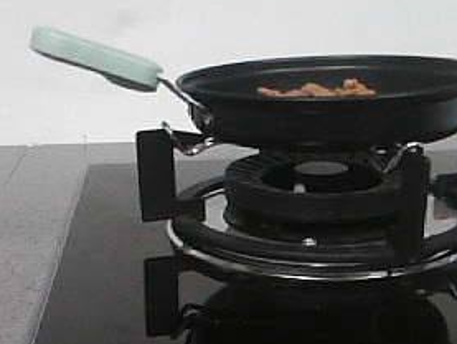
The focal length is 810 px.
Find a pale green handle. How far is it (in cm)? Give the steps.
Position in the image: (94, 57)
Edge pixels: (30, 37), (164, 82)
Size in pixels = sqrt((164 - 30)**2 + (82 - 37)**2) = 141 px
True size ~ 6.7 cm
Distance = focal length * true size / size in pixels = 810 * 6.7 / 141 = 38.5 cm
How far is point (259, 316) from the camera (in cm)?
35.9
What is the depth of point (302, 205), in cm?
41.0
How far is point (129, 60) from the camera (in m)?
0.39
